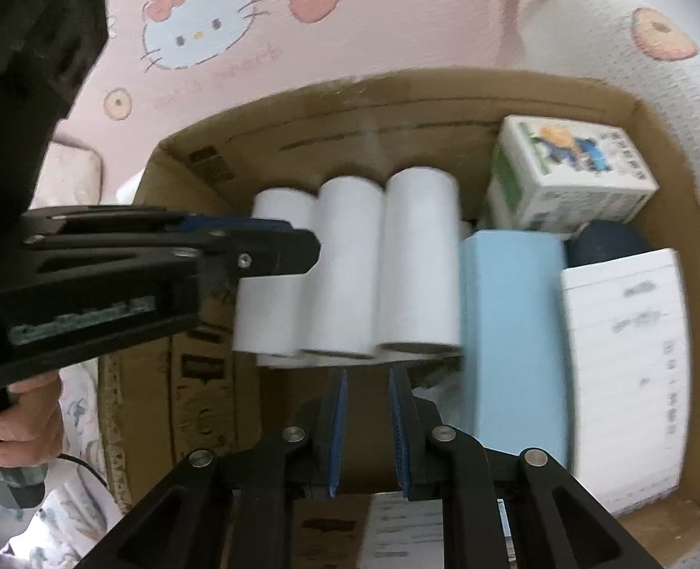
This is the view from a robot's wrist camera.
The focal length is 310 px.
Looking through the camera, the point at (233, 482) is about 59 mm away.
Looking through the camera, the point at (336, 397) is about 93 mm away.
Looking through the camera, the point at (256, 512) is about 48 mm away.
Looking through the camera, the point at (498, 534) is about 38 mm away.
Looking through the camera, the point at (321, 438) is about 74 mm away.
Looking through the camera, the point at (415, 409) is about 86 mm away.
